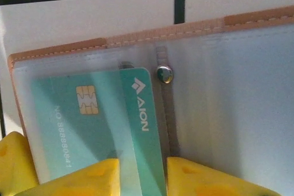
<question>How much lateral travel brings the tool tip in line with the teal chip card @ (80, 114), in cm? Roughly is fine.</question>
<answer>Around 2 cm left.</answer>
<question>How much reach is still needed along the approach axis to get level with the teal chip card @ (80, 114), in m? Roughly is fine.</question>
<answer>I'd say 0.01 m.</answer>
